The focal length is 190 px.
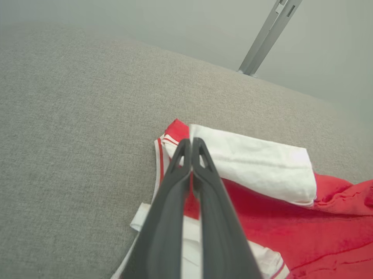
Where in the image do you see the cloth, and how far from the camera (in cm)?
(345, 217), 25.0 cm

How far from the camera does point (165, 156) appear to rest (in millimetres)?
215

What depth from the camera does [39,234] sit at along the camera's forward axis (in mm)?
151

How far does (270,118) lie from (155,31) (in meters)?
0.51

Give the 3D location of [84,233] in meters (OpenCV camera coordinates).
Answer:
(-0.087, 0.081, 0.161)

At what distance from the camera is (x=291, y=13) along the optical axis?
0.59 meters

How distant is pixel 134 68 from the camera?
31.1 cm

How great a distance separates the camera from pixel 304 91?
0.81 m

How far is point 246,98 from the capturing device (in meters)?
0.36

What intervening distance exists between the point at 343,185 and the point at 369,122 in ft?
1.28

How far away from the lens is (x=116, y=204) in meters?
0.18

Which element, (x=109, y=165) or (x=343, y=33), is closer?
(x=109, y=165)

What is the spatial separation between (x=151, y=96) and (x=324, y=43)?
2.369 feet

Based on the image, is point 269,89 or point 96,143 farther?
point 269,89

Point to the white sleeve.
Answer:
(255,162)

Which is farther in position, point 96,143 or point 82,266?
point 96,143

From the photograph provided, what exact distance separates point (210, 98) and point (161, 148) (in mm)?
143

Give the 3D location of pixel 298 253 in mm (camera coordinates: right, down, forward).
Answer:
(120, 123, 202)

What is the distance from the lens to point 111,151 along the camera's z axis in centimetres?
20.8
